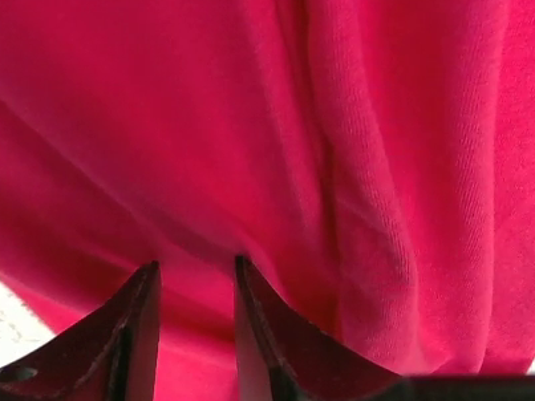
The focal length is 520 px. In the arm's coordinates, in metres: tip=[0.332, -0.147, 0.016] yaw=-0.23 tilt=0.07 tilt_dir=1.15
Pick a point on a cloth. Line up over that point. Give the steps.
Cloth: pixel (349, 86)
Going straight down, the gripper lands at: (194, 270)
Offset right in the picture ≈ 0.032 m
Offset up in the picture ≈ 0.061 m
Picture right, in the arm's axes = (cos(yaw), sin(yaw)) = (cos(-0.23), sin(-0.23)) = (0.974, -0.228)
Picture up, in the arm's axes = (-sin(yaw), cos(yaw)) = (0.228, 0.974)
Move = offset right × picture right + offset up × picture up = 0.032 × (0.974, -0.228) + 0.061 × (0.228, 0.974) = (0.045, 0.052) m
Goal = tip + move = (0.332, -0.147) + (0.045, 0.052) = (0.377, -0.095) m
Distance to move = √(0.045² + 0.052²) = 0.069 m
Lined up already (within 0.02 m)? 0.069 ≥ 0.02, so no
